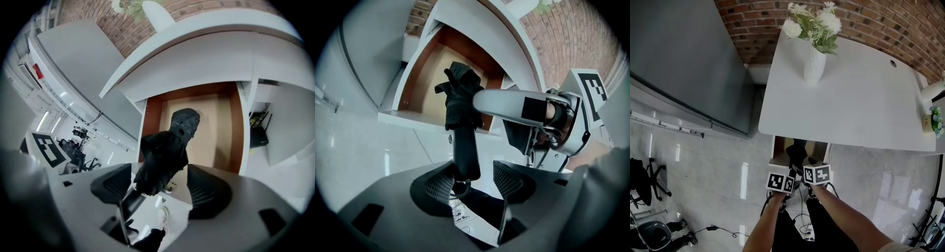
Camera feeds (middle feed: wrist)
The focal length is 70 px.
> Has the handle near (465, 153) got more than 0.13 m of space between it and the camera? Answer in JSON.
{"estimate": false}
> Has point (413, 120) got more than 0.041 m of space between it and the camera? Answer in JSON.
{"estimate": true}
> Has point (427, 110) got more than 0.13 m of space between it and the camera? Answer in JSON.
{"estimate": true}
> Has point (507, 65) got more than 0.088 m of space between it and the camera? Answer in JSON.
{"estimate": true}
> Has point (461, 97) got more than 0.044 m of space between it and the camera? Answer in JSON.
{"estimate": true}
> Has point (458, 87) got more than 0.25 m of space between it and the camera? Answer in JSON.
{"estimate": false}
